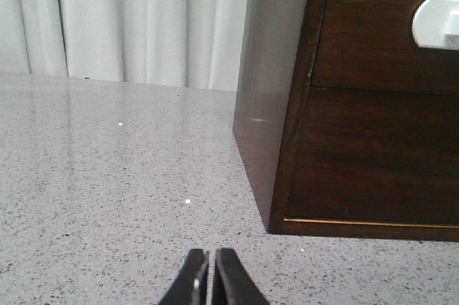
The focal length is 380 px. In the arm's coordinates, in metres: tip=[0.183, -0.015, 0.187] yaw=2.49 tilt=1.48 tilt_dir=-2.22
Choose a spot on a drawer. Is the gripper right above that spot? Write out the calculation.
Drawer: pixel (374, 42)
Going straight down, the gripper lands: below the image
Offset right in the image: about 0.098 m
Offset up in the image: about 0.158 m
Image right, in the arm's axes = (cos(yaw), sin(yaw)) = (cos(2.49), sin(2.49)) = (-0.795, 0.606)
Image up, in the arm's axes = (-sin(yaw), cos(yaw)) = (-0.606, -0.795)
Move = offset right * image right + offset up * image up = 0.098 * (-0.795, 0.606) + 0.158 * (-0.606, -0.795) = (-0.174, -0.066) m
Target = tip + move = (0.183, -0.015) + (-0.174, -0.066) = (0.009, -0.081) m
Length of the move = sqrt((-0.174)^2 + (-0.066)^2) = 0.186 m
Lined up (within 0.02 m)? 0.186 >= 0.02, so no
